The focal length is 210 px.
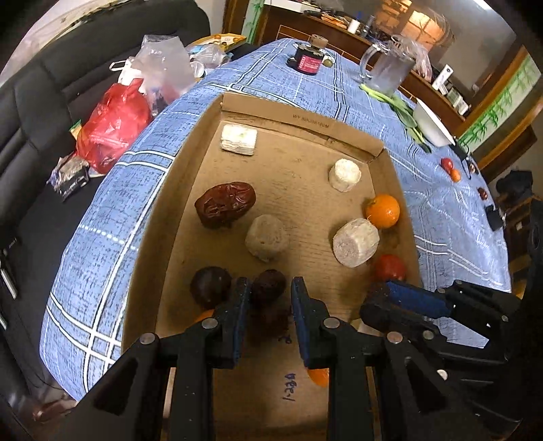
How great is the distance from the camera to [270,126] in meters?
0.215

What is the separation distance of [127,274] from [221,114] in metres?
0.183

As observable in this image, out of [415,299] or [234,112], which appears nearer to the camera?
[415,299]

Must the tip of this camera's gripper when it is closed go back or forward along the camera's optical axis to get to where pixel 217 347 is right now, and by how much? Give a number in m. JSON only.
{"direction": "back", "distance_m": 0.061}

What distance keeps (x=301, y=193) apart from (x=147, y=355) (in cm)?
17.1

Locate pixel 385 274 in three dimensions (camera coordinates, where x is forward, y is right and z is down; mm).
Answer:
(157, 98, 39)

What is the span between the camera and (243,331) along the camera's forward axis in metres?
0.085

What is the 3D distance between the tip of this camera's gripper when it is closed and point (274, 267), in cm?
2.2

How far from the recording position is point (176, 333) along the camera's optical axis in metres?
0.114

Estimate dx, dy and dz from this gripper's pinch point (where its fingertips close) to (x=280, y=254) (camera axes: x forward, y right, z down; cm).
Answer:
(2.6, 0.8, -1.5)

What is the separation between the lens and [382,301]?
111mm

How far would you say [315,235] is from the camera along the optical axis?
173 millimetres

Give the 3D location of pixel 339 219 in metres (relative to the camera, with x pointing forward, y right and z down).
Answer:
(0.189, 0.065, -0.008)

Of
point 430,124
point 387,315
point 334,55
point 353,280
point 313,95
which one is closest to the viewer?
point 387,315

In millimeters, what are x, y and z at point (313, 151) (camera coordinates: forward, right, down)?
(222, 48, -87)

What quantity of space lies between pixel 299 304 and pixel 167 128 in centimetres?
20.5

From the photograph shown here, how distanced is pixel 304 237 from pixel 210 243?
74 millimetres

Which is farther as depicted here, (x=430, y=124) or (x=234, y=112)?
(x=430, y=124)

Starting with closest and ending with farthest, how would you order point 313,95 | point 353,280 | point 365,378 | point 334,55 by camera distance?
point 365,378 → point 353,280 → point 313,95 → point 334,55

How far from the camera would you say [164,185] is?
0.389 ft

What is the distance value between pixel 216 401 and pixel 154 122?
0.867 feet

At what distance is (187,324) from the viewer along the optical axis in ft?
0.388

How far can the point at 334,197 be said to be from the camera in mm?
199

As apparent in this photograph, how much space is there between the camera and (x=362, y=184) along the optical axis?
223mm

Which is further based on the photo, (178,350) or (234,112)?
(234,112)

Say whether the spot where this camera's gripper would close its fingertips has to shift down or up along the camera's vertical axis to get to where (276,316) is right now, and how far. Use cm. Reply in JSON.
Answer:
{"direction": "down", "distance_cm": 2.6}

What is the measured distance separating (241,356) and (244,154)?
173 mm
